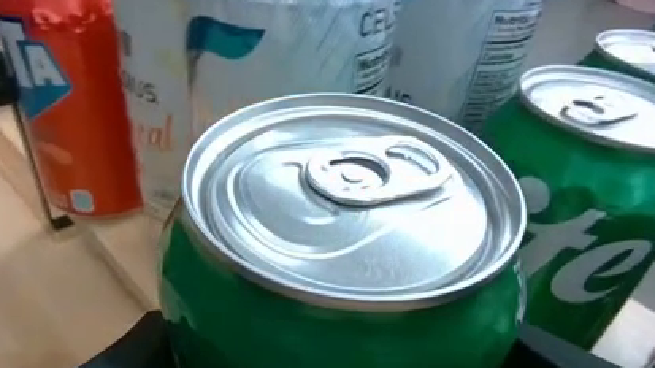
**Question:** To keep clear of the red soda can at (56, 27), should the operator jog the gripper to the right or left, as seen in the camera image?
**Answer:** right

**Question:** To measure how far the red soda can at (56, 27) is from the gripper, holding the tape's zero end at the red soda can at (56, 27), which way would the tape run as seen from the camera, right or left?
**Answer:** right

**Question:** If the arm must grab whichever item is horizontally nearer the right edge of the image, which does it take, the green Sprite can at (598, 137) or the silver-white can at (289, 32)?
**Answer:** the green Sprite can

**Question:** If y grows downward from the top of the photo, does the green Sprite can at (598, 137) have a bigger y than the red soda can at (56, 27)?
**Answer:** yes

**Question:** If the red soda can at (56, 27) and the silver-white can at (289, 32) swapped places, would the red soda can at (56, 27) end up farther from the camera than it is now?
**Answer:** no

**Question:** With only the camera's flash lighting them and equally reflective surfaces, which should I tell someone will look dimmer, the green Sprite can at (598, 137) or the red soda can at (56, 27)?
**Answer:** the red soda can

